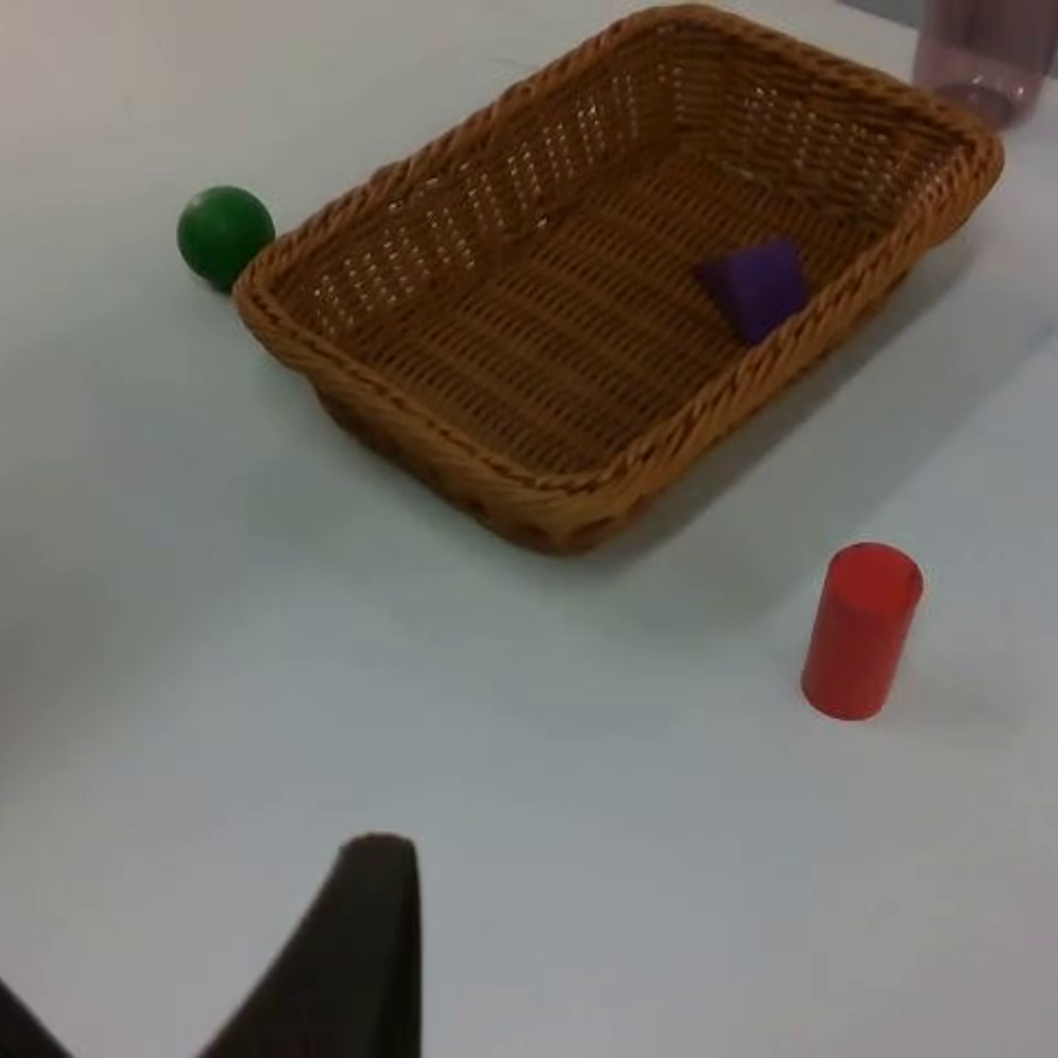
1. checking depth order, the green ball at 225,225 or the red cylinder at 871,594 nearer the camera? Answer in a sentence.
For the green ball at 225,225 versus the red cylinder at 871,594, closer to the camera is the red cylinder.
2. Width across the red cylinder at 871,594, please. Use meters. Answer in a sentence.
The red cylinder at 871,594 is roughly 0.026 m across.
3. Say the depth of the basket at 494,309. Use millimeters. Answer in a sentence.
The basket at 494,309 is at a depth of 596 mm.
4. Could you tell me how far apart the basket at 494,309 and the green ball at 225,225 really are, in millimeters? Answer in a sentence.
The straight-line distance between the basket at 494,309 and the green ball at 225,225 is 127 mm.
